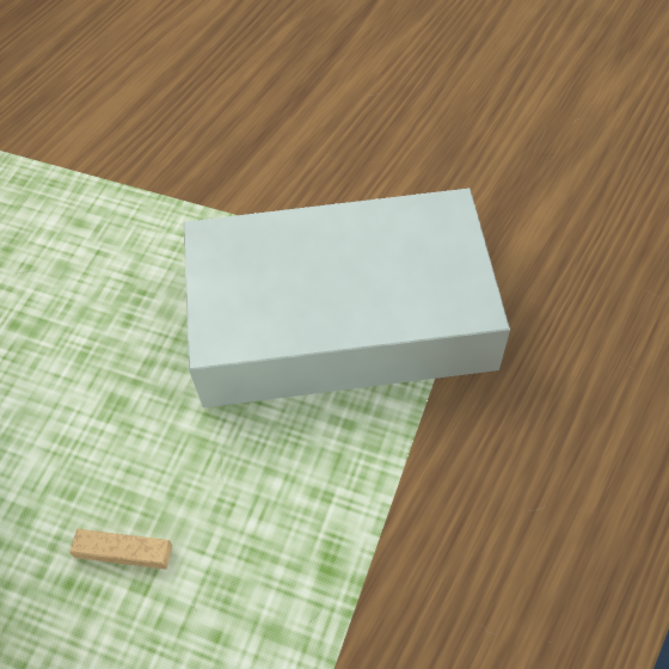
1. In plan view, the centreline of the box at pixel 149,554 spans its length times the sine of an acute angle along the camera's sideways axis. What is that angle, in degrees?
79 degrees
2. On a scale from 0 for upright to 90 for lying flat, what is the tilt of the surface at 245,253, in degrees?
90 degrees
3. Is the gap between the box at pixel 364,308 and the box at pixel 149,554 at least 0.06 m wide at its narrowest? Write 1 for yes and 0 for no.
1
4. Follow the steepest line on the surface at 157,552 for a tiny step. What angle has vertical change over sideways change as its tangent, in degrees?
1 degree
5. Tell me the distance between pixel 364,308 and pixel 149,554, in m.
0.18 m
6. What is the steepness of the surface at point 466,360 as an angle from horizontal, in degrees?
90 degrees
